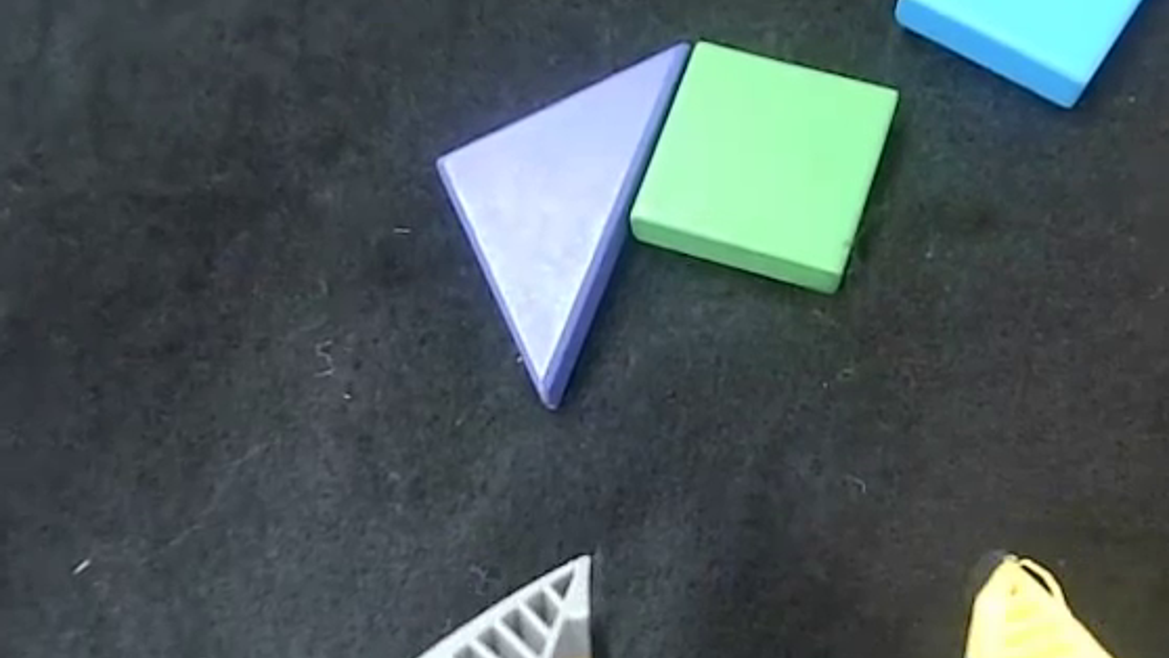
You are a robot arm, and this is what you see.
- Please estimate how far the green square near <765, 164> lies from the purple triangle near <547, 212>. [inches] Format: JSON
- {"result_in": 1.5}
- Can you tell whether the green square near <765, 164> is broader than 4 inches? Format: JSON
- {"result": false}
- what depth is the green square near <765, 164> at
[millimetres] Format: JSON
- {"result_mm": 161}
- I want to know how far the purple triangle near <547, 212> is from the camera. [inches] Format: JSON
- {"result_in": 6.5}
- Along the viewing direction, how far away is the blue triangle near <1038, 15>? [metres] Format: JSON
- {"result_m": 0.164}
